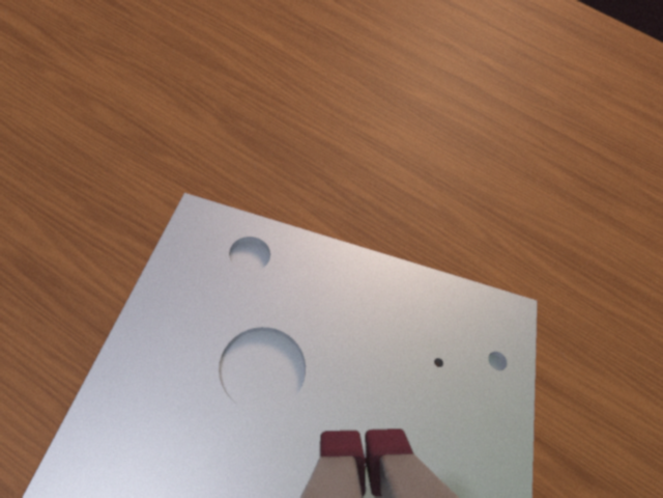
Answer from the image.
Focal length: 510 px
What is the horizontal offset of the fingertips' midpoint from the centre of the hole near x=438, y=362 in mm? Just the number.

82

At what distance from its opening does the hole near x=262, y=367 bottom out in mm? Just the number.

5

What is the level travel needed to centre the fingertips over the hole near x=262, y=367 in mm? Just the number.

56

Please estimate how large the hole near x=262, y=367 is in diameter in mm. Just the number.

39

